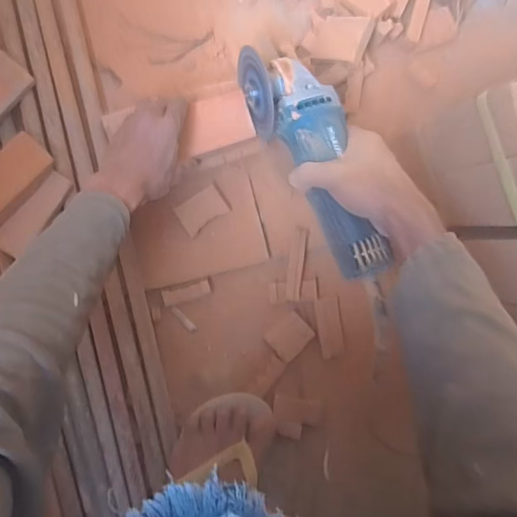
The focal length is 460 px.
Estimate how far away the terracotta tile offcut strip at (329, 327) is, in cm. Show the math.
Endpoints: (325, 297), (333, 357)
Physical size ≈ 7.9 cm
Size in pixels = √((333 − 325)² + (357 − 297)²) = 61 px
Depth = focal length × physical size / size in pixels = 460 × 7.9 / 61 = 59.6 cm
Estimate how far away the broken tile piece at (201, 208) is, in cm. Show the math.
Endpoints: (181, 224), (222, 197)
Physical size ≈ 6.5 cm
Size in pixels = √((222 − 181)² + (224 − 197)²) = 49 px
Depth = focal length × physical size / size in pixels = 460 × 6.5 / 49 = 61.0 cm
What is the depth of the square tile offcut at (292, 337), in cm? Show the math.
Endpoints: (304, 321), (273, 352)
Physical size ≈ 5.7 cm
Size in pixels = √((304 − 273)² + (352 − 321)²) = 44 px
Depth = focal length × physical size / size in pixels = 460 × 5.7 / 44 = 59.6 cm
